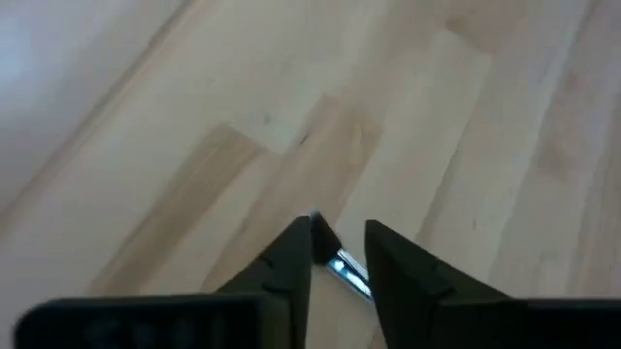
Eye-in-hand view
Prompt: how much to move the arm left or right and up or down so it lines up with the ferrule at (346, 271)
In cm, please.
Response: Right: 0.7cm, down: 4.6cm

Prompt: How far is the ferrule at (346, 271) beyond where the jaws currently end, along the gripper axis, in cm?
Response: Roughly 3.9cm

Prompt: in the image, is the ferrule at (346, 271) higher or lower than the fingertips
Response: Lower

